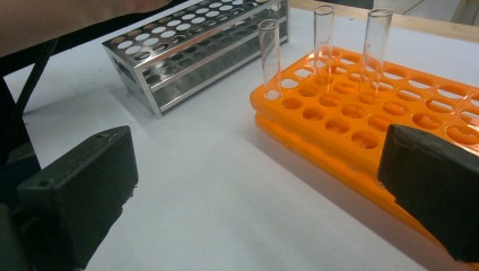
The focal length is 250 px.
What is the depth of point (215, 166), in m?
0.24
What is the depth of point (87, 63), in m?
0.44
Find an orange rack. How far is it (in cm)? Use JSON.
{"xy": [331, 127], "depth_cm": 19.6}
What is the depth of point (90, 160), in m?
0.07
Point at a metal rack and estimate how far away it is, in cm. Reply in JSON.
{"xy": [180, 52], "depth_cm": 29.9}
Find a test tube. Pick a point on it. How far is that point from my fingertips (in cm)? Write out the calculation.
Where the fingertips would meet: pixel (258, 149), depth: about 11.2 cm
Test tube: pixel (380, 16), depth: about 16.4 cm
Ahead = object depth - fingertip depth = 16.4 - 11.2 = 5.2 cm
Right of the fingertips: about 8.6 cm
Down from the fingertips: about -8.6 cm
Straight-line distance = sqrt(ahead^2 + right^2 + down^2) = sqrt(5.2^2 + 8.6^2 + (-8.6)^2) = 13.2 cm
